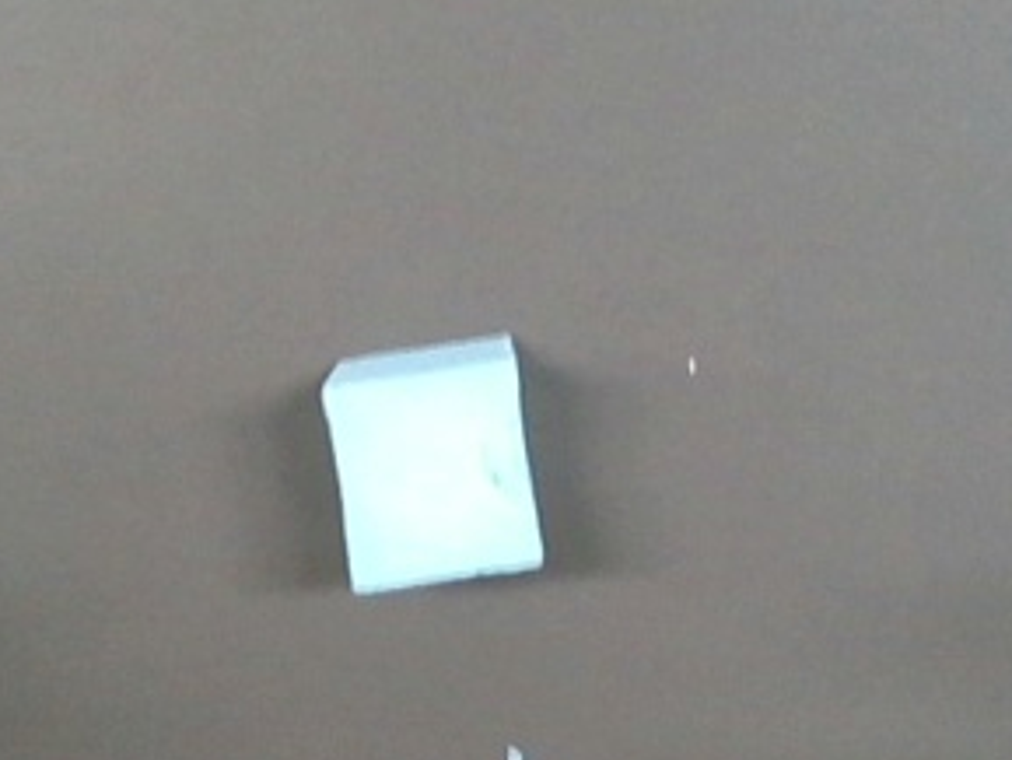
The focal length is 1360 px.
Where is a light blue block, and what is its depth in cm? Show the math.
Location: (425, 422)
Opposite edges: (341, 477), (528, 451)
Span in the image = √((528 - 341)² + (477 - 451)²) = 189 px
Real span ≈ 5.7 cm
Depth = focal length · real span / span in the image = 1360 · 5.7 / 189 = 41.0 cm
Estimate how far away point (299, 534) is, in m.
0.454
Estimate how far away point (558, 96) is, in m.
0.419
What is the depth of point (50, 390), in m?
0.444
